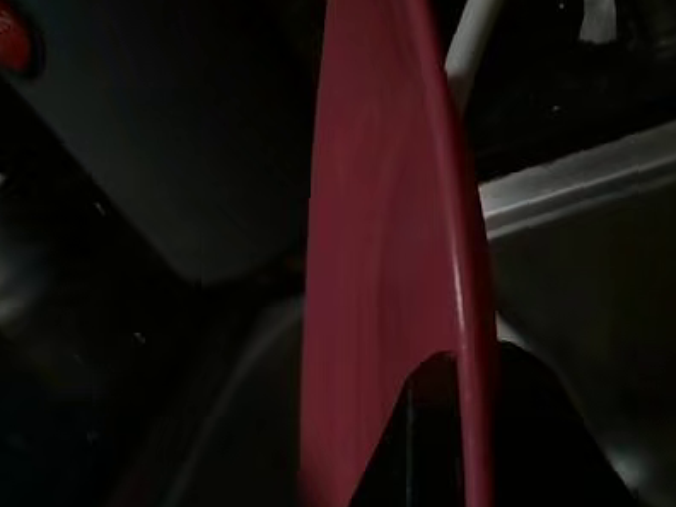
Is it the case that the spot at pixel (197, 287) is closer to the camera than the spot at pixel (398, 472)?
No
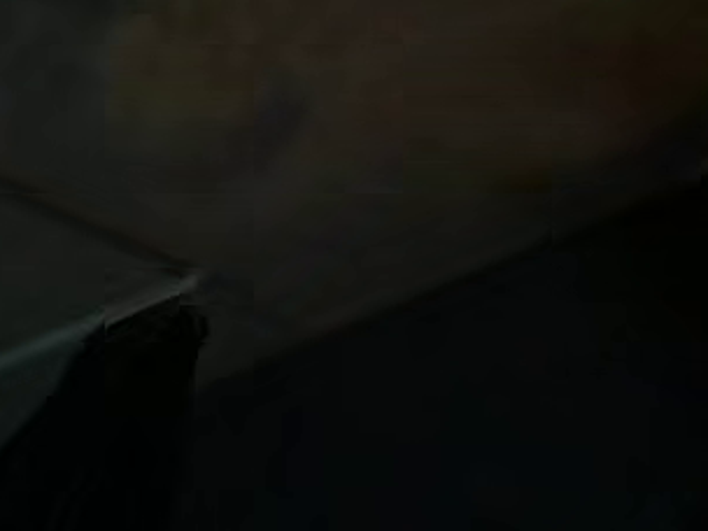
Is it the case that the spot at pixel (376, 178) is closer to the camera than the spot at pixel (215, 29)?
No
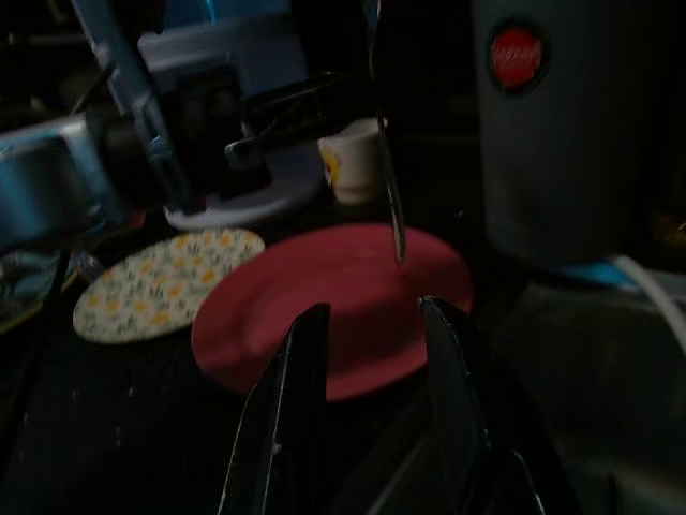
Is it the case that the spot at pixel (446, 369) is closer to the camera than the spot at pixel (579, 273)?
Yes
